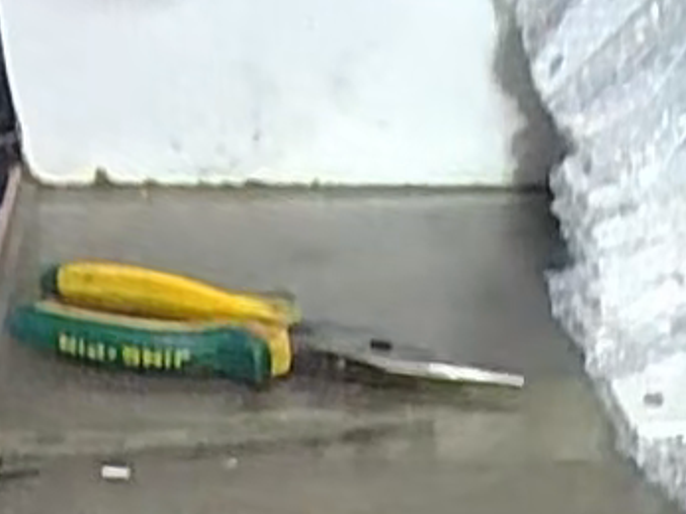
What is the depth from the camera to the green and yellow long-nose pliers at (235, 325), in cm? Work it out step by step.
Opposite edges: (27, 302), (524, 383)
Real size across the line of sight ≈ 20.3 cm
Apparent size = √((524 − 27)² + (383 − 302)²) = 504 px
Focal length ≈ 1300 px
Depth = focal length × real size ÷ apparent size = 1300 × 20.3 ÷ 504 = 52.4 cm
